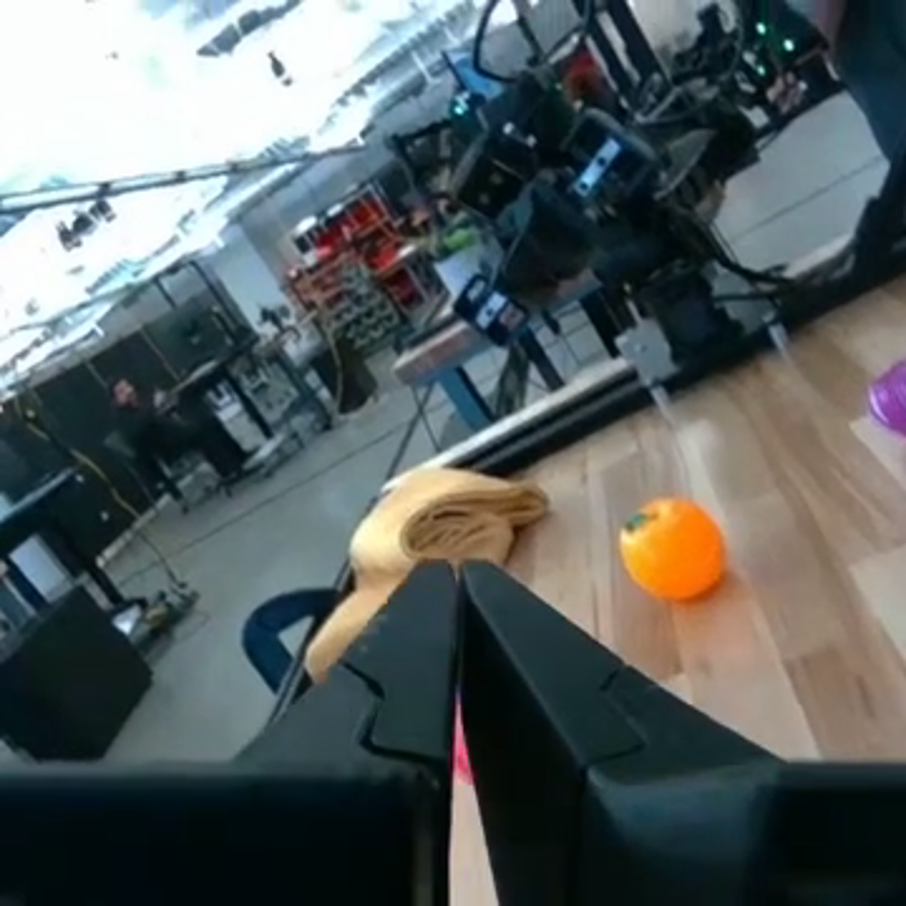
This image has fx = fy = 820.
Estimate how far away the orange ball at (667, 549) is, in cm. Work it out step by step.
Physical size ≈ 5.2 cm
Endpoints: (620, 549), (723, 549)
Size in pixels = 723 − 620 = 103 px
Distance from the camera = focal length × physical size ÷ size in pixels = 820 × 5.2 ÷ 103 = 41.4 cm
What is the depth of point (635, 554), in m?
0.43
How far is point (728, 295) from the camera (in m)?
0.69
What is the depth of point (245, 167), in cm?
506.2
